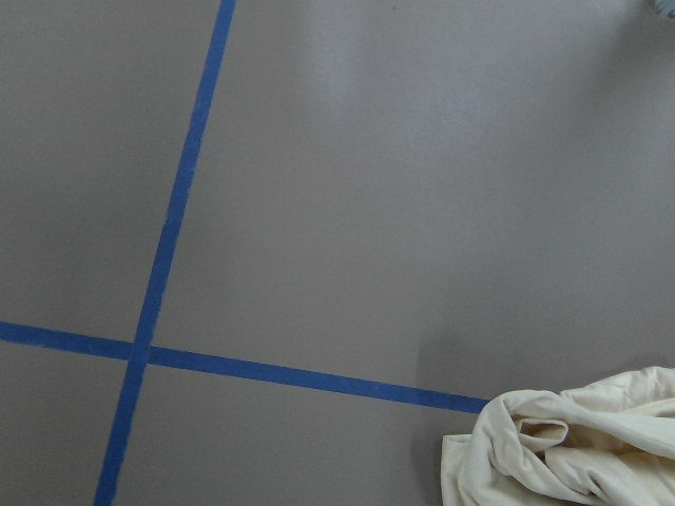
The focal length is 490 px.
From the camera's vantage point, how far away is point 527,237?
362mm

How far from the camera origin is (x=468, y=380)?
0.325 meters

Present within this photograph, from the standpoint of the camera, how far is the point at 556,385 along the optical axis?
1.118ft

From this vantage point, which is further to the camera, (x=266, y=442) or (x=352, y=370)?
(x=352, y=370)

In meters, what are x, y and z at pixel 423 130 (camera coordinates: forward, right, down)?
(0.359, 0.063, -0.092)

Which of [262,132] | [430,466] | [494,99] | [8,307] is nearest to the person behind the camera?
[8,307]

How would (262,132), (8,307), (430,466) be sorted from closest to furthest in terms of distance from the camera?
1. (8,307)
2. (430,466)
3. (262,132)

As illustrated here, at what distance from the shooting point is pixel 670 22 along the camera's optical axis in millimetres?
458

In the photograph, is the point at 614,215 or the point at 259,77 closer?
the point at 259,77

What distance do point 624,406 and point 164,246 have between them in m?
0.327

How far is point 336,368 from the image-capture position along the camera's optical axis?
30.3 centimetres

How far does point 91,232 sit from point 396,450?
223mm

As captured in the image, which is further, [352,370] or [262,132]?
[262,132]

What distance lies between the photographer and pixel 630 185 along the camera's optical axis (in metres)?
0.399

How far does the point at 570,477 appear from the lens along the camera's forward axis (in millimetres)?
286

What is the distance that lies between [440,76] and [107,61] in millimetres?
234

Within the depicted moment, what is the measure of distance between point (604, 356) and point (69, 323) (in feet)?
1.164

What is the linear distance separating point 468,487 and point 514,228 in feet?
0.592

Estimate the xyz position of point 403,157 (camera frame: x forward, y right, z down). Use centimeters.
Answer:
(35.0, 4.7, -7.0)

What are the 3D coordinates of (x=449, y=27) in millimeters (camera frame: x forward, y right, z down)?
(388, 88, -180)

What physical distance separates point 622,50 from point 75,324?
1.584 ft

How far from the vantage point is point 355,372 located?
0.306 m

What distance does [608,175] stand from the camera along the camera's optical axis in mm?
396
